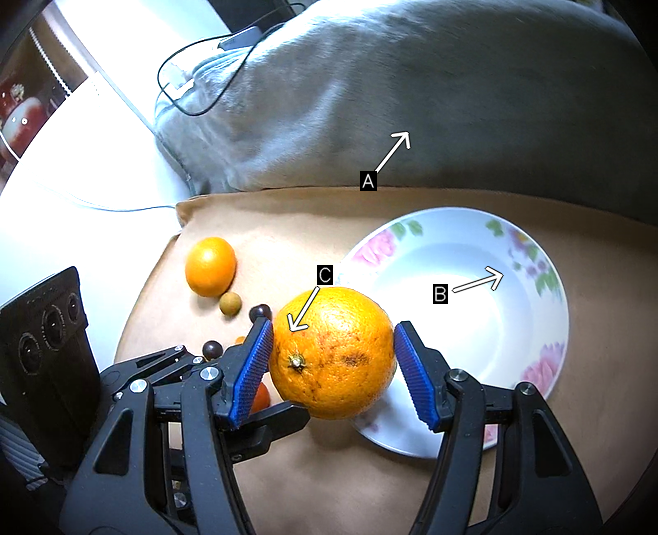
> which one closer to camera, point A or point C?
Point C
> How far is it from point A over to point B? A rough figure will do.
127 millimeters
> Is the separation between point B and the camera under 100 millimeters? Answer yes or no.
No
